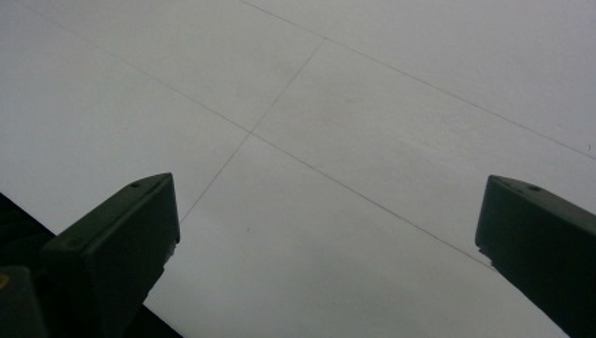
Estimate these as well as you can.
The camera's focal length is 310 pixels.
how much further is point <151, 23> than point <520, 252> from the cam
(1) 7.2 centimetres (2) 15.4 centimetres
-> (2) 15.4 centimetres
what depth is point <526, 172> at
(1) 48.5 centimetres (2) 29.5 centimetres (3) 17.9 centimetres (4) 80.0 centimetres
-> (3) 17.9 centimetres
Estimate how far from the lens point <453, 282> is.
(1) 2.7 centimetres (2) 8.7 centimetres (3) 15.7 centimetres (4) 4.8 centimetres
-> (3) 15.7 centimetres
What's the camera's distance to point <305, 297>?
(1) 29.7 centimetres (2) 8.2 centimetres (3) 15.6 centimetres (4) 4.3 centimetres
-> (3) 15.6 centimetres
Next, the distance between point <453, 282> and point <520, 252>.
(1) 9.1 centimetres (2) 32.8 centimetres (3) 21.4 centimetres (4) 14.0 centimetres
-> (1) 9.1 centimetres
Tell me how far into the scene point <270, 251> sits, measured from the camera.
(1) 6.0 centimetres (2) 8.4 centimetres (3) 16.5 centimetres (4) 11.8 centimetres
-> (3) 16.5 centimetres
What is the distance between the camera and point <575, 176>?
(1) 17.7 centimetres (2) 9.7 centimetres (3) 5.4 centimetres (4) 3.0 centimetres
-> (1) 17.7 centimetres
